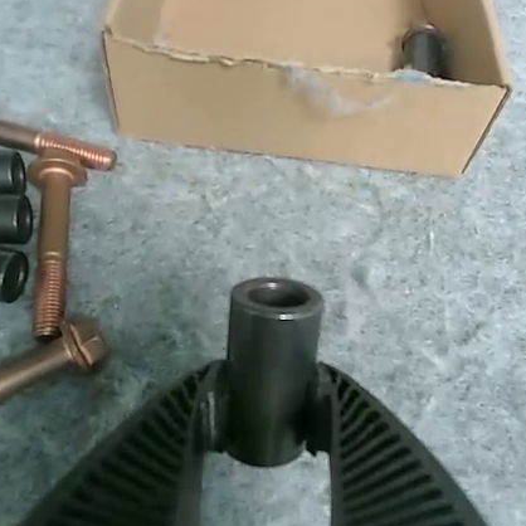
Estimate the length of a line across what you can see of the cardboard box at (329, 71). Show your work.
Physical span ≈ 15.5 cm
Edge pixels: (107, 71), (509, 71)
Span in pixels = 509 − 107 = 402 px
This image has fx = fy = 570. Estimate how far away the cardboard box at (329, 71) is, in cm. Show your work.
Distance from the camera = focal length × physical span ÷ span in pixels = 570 × 15.5 ÷ 402 = 22.0 cm
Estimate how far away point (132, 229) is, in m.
0.219
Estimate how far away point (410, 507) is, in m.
0.086
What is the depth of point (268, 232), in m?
0.227
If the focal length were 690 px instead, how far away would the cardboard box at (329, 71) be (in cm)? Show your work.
Distance from the camera = focal length × physical span ÷ span in pixels = 690 × 15.5 ÷ 402 = 26.6 cm
